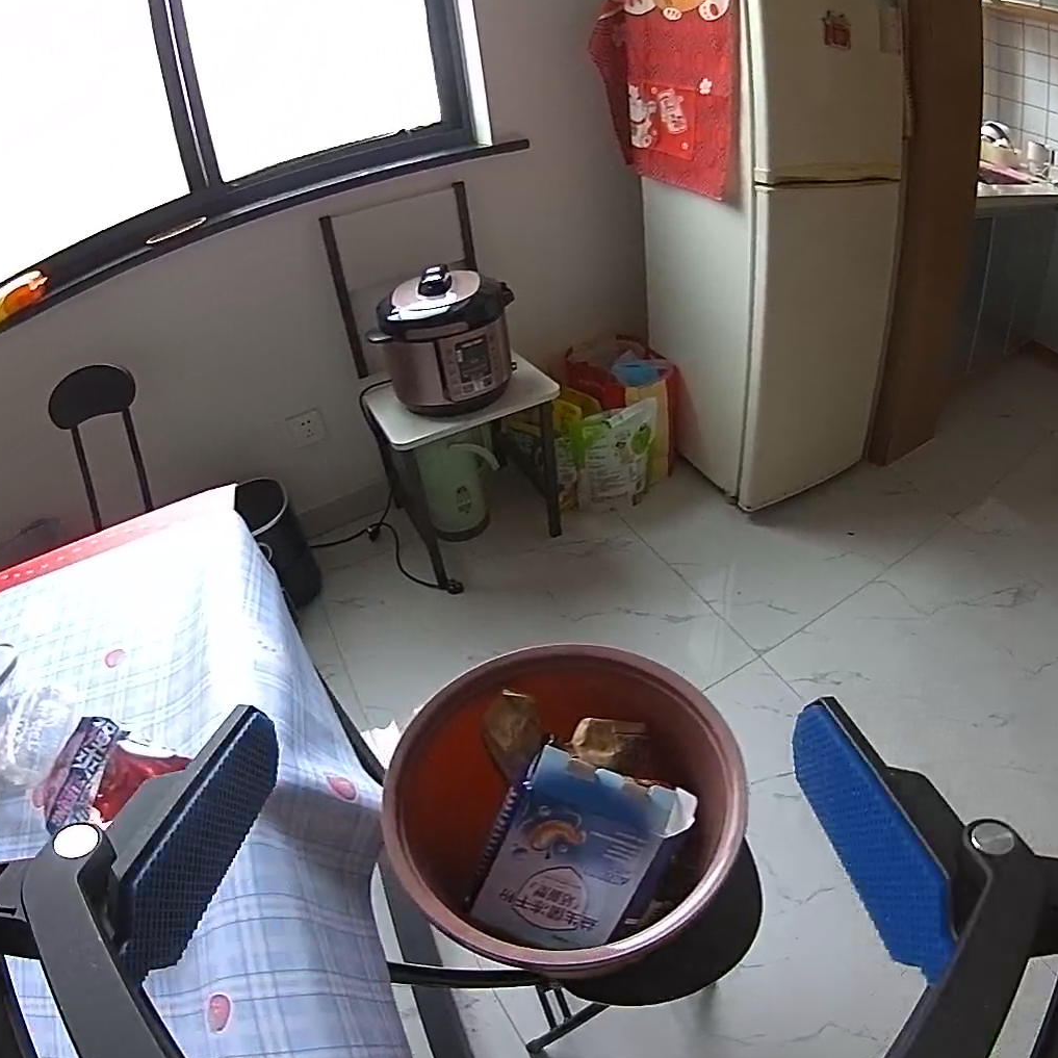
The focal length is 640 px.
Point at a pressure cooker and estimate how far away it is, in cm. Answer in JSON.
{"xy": [444, 344], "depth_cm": 123.1}
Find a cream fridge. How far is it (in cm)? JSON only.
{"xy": [769, 283], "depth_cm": 121.6}
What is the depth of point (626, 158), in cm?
146.6
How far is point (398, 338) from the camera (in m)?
1.242
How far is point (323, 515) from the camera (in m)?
1.760
